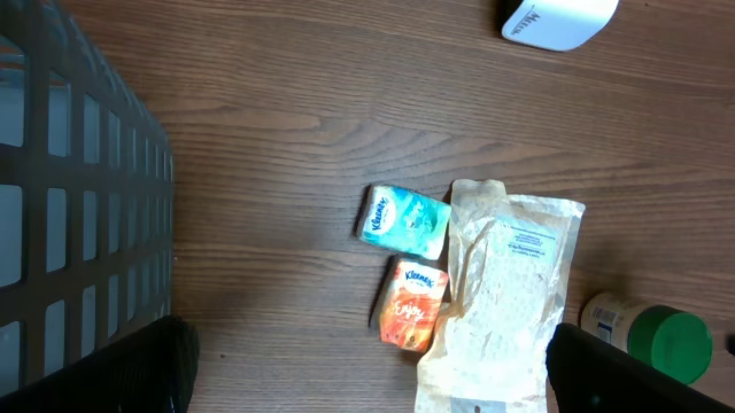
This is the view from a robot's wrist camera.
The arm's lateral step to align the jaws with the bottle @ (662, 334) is twenty-five centimetres right.
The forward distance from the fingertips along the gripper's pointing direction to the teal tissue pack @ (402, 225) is twenty-two centimetres.
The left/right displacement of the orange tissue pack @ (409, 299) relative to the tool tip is four centimetres right.
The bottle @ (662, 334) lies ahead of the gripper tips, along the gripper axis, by sixteen centimetres.
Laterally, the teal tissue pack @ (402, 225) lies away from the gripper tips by three centimetres right.
